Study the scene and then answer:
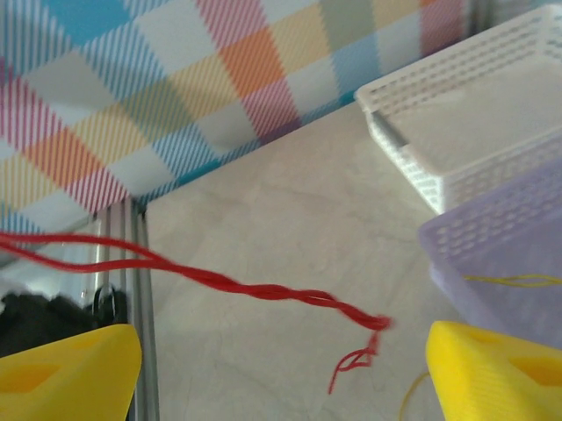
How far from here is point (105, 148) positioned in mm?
574

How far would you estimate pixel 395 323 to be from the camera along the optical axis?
0.34m

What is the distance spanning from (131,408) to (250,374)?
13.9cm

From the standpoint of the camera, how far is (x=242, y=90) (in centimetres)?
58.5

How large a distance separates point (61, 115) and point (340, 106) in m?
0.48

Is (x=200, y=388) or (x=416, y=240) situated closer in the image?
(x=200, y=388)

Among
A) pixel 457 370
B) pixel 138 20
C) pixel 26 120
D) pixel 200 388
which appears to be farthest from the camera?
pixel 26 120

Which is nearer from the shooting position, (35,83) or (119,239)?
(35,83)

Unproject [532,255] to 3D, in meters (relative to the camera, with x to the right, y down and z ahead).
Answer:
(0.254, 0.044, 0.340)

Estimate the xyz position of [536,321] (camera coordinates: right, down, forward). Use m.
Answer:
(0.231, 0.098, 0.303)

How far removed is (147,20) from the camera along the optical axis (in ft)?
1.55

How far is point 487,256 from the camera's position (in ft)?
1.16

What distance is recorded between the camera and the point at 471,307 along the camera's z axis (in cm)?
26.6

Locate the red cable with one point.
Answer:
(264, 290)

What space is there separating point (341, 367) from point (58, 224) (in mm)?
575

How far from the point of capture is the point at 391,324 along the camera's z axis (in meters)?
0.35

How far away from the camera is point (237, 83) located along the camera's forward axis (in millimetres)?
574

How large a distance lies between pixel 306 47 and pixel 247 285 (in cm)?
40.3
